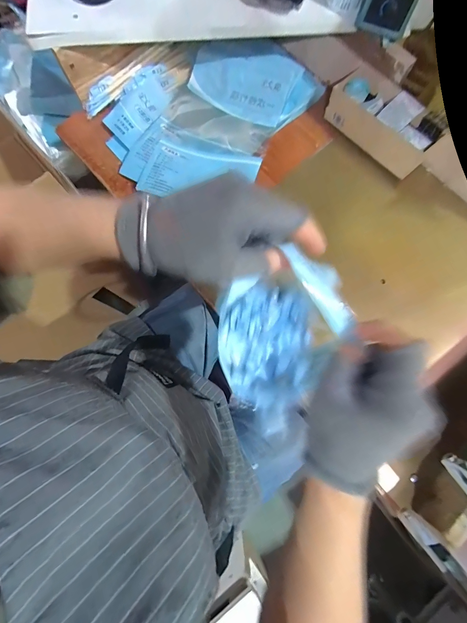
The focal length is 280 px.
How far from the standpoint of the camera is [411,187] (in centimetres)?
53.3

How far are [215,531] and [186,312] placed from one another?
32.3cm

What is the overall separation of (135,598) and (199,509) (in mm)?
74

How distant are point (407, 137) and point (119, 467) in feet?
2.08

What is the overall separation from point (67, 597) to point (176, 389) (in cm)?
27.2

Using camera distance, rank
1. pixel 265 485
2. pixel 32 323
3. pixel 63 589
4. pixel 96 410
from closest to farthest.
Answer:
pixel 63 589 → pixel 96 410 → pixel 265 485 → pixel 32 323

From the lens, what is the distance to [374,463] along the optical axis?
186mm

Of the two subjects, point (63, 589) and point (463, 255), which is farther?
point (463, 255)

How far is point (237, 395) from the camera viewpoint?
243 millimetres

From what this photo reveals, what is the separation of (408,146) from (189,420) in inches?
23.02

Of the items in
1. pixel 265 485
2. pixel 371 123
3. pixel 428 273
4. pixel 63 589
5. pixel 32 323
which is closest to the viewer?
pixel 63 589

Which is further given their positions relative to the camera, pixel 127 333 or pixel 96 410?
pixel 127 333

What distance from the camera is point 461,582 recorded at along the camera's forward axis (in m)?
0.61

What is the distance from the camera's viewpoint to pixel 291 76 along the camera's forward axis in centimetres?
52.5

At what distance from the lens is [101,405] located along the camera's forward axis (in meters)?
0.23

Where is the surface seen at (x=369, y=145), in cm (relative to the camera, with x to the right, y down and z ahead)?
(25.7, -31.4, 52.7)

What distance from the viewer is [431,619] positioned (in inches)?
27.76

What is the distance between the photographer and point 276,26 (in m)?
0.47

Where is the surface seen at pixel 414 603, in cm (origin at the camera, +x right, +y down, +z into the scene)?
(48.7, 78.5, 75.2)

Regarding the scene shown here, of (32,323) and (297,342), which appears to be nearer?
(297,342)

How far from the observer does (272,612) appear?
23.2 cm

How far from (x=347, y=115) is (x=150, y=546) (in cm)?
68.7

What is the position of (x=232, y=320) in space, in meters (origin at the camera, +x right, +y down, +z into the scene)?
(-0.001, 0.008, 0.241)
